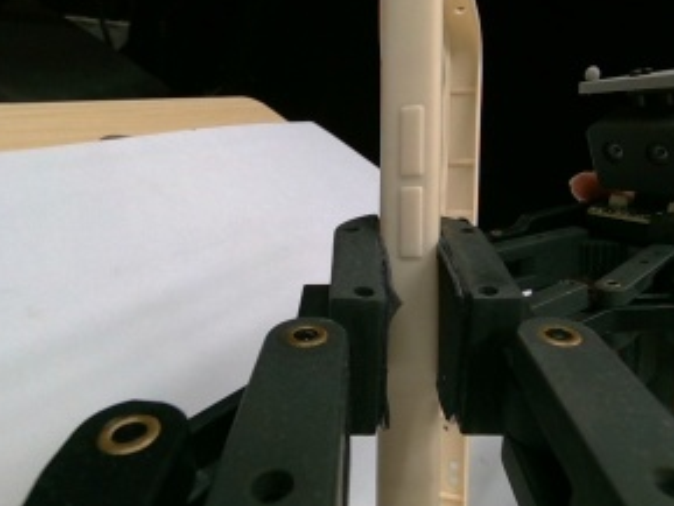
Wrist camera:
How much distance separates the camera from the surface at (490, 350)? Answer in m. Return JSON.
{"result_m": 0.080}

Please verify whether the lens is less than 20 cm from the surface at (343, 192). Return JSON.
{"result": false}

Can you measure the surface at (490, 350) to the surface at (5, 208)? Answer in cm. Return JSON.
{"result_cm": 34.2}

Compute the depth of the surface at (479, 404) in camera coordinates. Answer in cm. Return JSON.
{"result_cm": 8.3}

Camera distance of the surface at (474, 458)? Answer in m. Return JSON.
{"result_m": 0.313}

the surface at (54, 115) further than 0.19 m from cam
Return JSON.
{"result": true}

